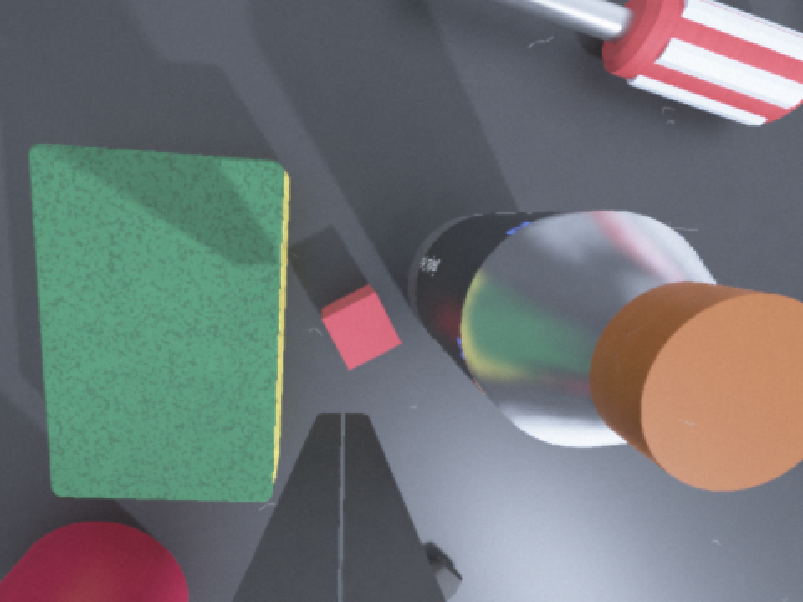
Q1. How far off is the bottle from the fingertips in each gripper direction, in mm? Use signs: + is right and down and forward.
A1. [+44, -44, -29]

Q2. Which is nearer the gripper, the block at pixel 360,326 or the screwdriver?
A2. block

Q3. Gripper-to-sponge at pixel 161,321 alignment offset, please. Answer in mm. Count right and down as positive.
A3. [-58, -7]

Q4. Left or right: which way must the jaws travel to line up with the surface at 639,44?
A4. right

